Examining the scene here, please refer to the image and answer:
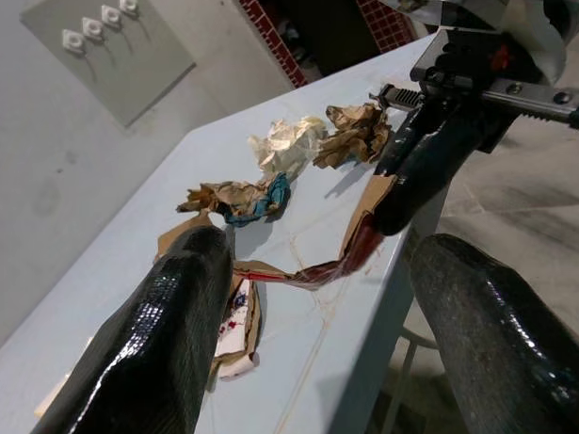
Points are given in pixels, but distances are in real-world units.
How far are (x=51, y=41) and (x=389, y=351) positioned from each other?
0.957 m

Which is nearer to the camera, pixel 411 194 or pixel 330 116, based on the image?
pixel 411 194

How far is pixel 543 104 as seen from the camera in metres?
0.145

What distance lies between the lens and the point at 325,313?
0.290 metres

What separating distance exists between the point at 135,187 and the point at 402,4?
2.876 ft

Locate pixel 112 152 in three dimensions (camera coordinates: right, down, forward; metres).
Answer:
(-0.421, -0.155, 0.901)

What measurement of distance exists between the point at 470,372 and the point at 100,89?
1.003 metres

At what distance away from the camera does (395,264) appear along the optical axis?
0.288 m

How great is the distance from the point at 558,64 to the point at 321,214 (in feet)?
0.804

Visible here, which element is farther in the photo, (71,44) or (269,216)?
(71,44)

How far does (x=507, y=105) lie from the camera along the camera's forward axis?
15.7 centimetres

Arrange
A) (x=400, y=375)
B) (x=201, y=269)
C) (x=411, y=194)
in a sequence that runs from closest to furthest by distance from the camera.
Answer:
1. (x=201, y=269)
2. (x=411, y=194)
3. (x=400, y=375)

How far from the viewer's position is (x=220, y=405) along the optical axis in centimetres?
28.7

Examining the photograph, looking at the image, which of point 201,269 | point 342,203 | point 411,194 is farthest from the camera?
point 342,203

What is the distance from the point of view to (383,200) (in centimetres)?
17.2

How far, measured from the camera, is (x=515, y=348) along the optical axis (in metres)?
0.060

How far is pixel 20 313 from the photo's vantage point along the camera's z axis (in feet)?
2.561

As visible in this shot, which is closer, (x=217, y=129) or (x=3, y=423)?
(x=3, y=423)

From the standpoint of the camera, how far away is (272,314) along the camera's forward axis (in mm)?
322

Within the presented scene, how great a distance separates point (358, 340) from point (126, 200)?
2.637ft

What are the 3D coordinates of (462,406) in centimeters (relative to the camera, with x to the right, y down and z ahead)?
(3.5, 3.8, 7.6)

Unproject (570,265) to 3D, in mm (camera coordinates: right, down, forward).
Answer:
(675, 116, 895)
